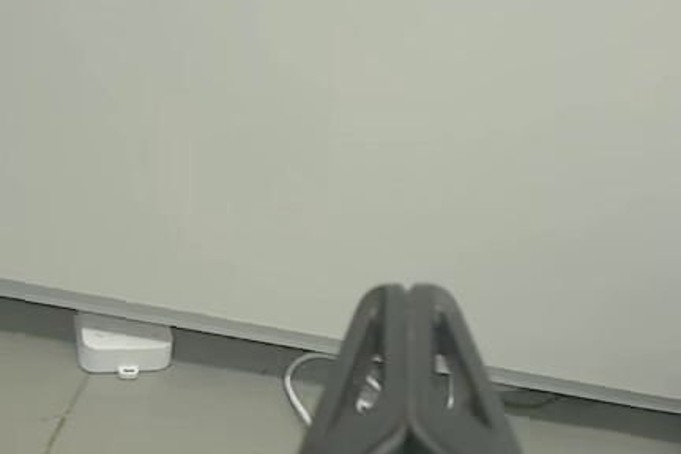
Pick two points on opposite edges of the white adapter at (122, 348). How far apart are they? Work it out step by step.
Physical size ≈ 9.7 cm
Opposite edges: (76, 340), (171, 357)
Size in the image = √((171 − 76)² + (357 − 340)²) = 97 px
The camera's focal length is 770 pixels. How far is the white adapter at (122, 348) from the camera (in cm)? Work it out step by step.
Distance from the camera = focal length × physical size ÷ size in the image = 770 × 9.7 ÷ 97 = 77.0 cm
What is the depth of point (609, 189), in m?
0.767
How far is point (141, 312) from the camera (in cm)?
79.1
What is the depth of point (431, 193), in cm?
75.3
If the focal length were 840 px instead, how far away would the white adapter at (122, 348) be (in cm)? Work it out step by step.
Distance from the camera = focal length × physical size ÷ size in the image = 840 × 9.7 ÷ 97 = 84.0 cm
